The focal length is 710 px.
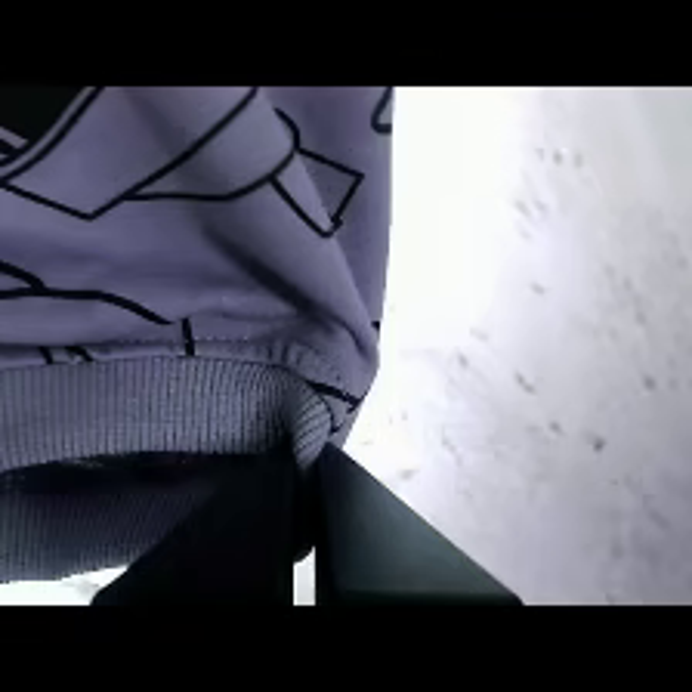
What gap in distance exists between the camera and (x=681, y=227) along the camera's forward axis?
0.645 ft
